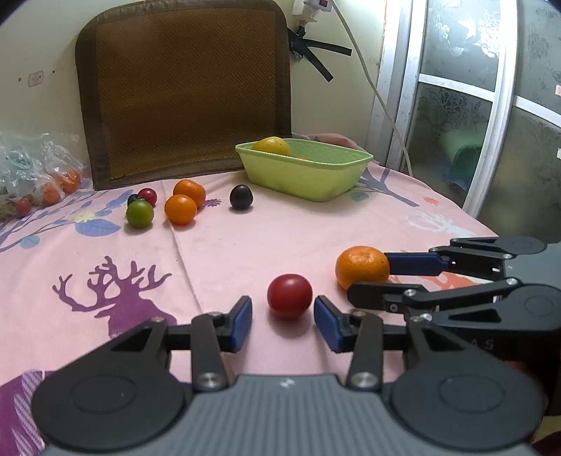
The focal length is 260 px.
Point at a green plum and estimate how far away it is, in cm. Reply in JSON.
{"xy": [139, 214], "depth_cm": 23.0}
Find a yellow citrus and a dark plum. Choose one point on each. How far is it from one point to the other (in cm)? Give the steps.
Yellow citrus: pixel (272, 146), depth ≈ 35.3 cm
Dark plum: pixel (241, 198), depth ≈ 28.5 cm
Difference across the image ≈ 9.2 cm
Depth difference = 35.3 − 28.5 = 6.8 cm
Total distance = √(difference across the image² + depth difference²) = √(9.2² + 6.8²) = 11.4 cm
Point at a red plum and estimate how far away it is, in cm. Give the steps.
Position in the image: (289, 295)
Opposite edges: (289, 273), (289, 320)
Size in pixels = 320 − 273 = 47 px
True size ≈ 2.9 cm
Depth = focal length × true size / size in pixels = 260 × 2.9 / 47 = 16.0 cm
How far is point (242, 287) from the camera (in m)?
0.188
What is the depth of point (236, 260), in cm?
21.3
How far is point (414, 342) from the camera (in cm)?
7.5
